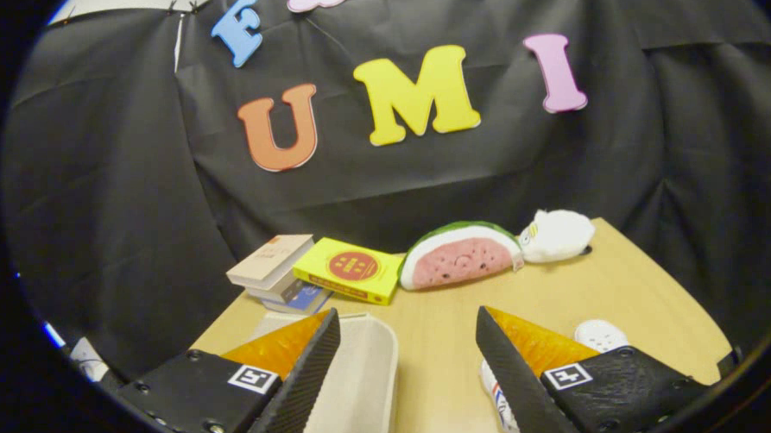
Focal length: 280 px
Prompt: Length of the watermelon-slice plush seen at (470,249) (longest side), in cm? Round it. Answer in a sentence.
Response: The overall length of the watermelon-slice plush seen at (470,249) works out to 28 centimeters.

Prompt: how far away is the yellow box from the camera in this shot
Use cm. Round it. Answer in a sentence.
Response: The camera sees the yellow box at a depth of 65 centimeters.

